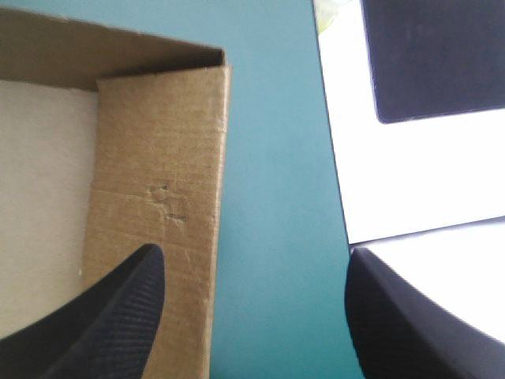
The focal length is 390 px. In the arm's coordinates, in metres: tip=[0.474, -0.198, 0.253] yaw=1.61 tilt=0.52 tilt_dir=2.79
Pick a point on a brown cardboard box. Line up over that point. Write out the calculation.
Brown cardboard box: pixel (163, 88)
Where the gripper would land: (222, 252)
Offset right in the picture ≈ -0.032 m
Offset up in the picture ≈ 0.085 m
Picture right, in the arm's axes = (cos(yaw), sin(yaw)) = (cos(1.61), sin(1.61)) = (-0.039, 0.999)
Picture up, in the arm's axes = (-sin(yaw), cos(yaw)) = (-0.999, -0.039)
Move = offset right × picture right + offset up × picture up = -0.032 × (-0.039, 0.999) + 0.085 × (-0.999, -0.039) = (-0.084, -0.035) m
Goal = tip + move = (0.474, -0.198) + (-0.084, -0.035) = (0.390, -0.233) m
Length of the move = √((-0.084)² + (-0.035)²) = 0.091 m
Lined up before moving (within 0.02 m)? 0.091 ≥ 0.02, so no
